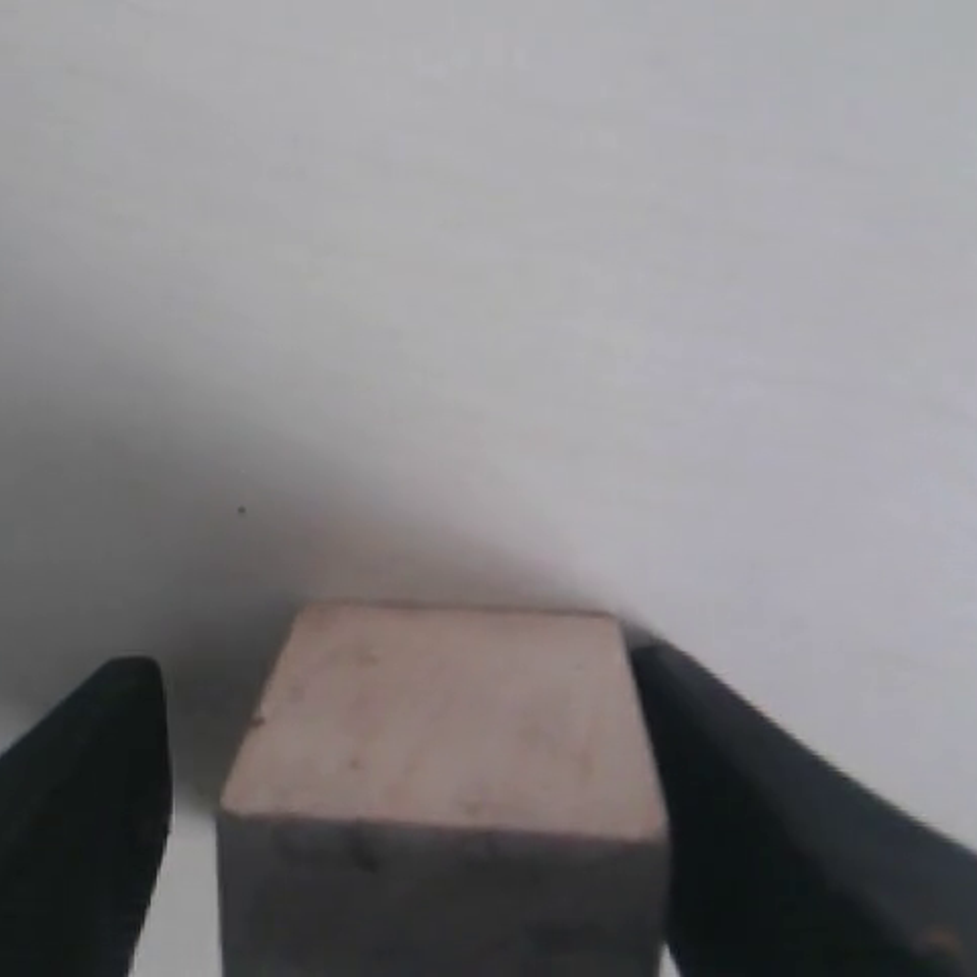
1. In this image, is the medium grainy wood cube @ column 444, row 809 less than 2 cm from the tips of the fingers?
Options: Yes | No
No
